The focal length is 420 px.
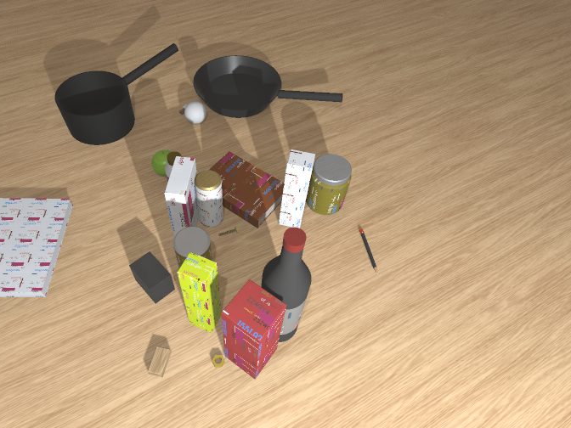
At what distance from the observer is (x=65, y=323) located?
0.759 m

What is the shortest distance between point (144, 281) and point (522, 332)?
72.5 cm

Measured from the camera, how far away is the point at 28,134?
1.024 meters

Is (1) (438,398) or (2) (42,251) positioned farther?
(2) (42,251)

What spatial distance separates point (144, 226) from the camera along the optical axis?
898 millimetres

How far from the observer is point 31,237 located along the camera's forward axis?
2.727 feet

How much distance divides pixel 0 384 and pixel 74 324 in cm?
14.2

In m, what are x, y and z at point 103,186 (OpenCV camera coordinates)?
(-0.419, -0.064, 0.951)

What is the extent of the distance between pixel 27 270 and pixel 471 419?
33.36 inches

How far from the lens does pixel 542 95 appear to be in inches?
50.88

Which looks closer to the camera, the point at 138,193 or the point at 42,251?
the point at 42,251

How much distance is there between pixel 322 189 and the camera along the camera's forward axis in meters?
0.887

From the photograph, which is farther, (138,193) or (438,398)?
(138,193)

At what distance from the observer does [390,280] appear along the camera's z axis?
0.876 metres

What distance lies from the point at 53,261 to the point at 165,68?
0.668 m

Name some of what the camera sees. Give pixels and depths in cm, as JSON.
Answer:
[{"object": "pan", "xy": [245, 87], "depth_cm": 119.6}, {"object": "bottle", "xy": [289, 279], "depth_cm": 60.8}, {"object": "block", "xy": [159, 361], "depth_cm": 71.9}]

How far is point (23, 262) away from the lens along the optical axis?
0.797 meters

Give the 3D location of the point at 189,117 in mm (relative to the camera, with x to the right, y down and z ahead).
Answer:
(-243, -245, 1061)
